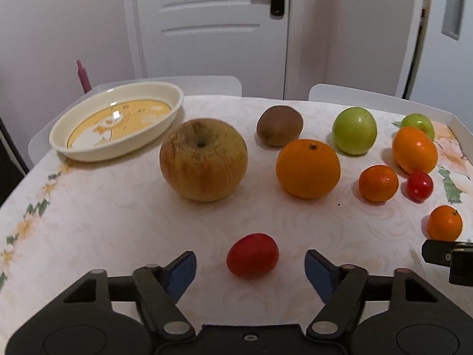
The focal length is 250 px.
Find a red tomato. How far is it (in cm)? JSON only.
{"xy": [252, 260], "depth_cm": 15.6}
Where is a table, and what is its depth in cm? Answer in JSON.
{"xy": [103, 221], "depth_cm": 20.0}
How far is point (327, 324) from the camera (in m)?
0.06
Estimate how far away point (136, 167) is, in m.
0.25
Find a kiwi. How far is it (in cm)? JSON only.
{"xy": [279, 125], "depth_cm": 26.2}
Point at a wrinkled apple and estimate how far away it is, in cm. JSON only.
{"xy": [203, 160], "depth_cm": 17.9}
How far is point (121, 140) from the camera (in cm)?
23.3
